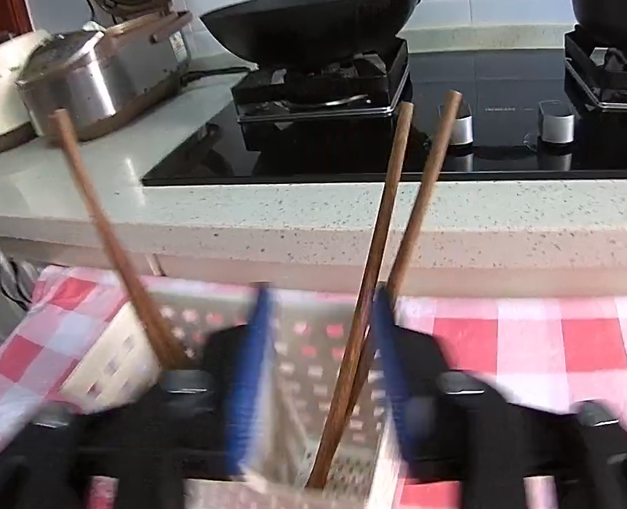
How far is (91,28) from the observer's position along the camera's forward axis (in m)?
0.603

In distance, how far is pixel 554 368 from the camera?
308 mm

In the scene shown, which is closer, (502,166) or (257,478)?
(257,478)

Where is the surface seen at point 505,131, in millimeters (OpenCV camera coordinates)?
(202, -124, 426)

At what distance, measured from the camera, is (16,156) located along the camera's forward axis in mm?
748

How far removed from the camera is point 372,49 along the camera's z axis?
0.509 m

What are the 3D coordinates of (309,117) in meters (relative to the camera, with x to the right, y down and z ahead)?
(-0.005, -0.169, 0.538)

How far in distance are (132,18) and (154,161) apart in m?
0.516

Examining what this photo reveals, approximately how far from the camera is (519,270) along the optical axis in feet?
1.126

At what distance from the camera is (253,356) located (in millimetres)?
93

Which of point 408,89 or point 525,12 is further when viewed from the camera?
point 525,12

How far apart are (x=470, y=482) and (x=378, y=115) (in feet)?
1.643

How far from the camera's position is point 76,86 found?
618mm

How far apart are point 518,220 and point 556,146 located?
0.420 feet

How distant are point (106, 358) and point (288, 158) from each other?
30.7 centimetres

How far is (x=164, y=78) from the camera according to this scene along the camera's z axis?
2.446 ft

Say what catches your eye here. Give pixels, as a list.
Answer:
- single chopstick (105,232)

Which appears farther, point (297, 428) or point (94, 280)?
point (94, 280)
